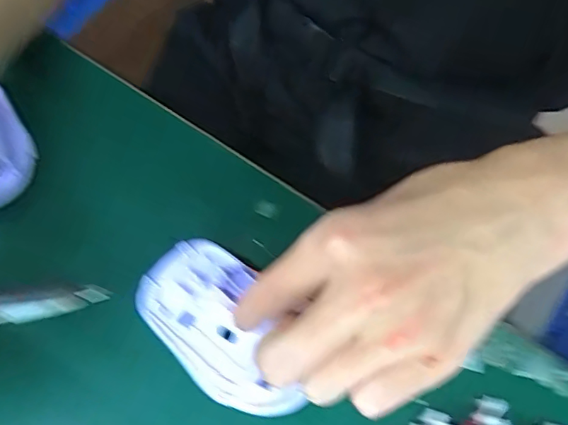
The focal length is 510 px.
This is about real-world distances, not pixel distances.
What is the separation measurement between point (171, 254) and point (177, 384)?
0.246 ft

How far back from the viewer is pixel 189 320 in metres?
0.261

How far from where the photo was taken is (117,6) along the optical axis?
0.906 metres

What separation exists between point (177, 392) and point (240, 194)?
0.133 metres

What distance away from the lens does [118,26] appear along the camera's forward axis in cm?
91.5

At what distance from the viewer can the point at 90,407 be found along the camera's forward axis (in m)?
0.271

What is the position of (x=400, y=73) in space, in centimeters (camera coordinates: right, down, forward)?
(8.5, -10.1, 37.9)

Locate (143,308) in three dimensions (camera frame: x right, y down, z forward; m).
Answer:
(-0.072, 0.049, 0.259)

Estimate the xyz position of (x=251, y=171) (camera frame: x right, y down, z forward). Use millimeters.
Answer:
(-22, -28, 348)

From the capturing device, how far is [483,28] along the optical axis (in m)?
0.339

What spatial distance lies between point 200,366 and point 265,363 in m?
0.077

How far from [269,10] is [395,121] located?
0.130 metres

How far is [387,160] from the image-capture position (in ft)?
1.314

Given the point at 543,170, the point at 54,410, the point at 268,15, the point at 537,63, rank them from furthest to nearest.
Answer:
the point at 268,15, the point at 537,63, the point at 54,410, the point at 543,170

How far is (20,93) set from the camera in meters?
0.321

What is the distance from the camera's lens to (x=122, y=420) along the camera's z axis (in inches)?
10.61

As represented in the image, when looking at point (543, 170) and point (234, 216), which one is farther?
point (234, 216)

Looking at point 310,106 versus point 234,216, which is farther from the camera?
point 310,106

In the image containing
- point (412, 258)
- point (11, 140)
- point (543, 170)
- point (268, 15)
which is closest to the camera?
point (412, 258)

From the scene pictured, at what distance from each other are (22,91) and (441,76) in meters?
0.284

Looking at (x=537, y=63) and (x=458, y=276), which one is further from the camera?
(x=537, y=63)

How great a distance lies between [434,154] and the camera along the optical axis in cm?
40.2
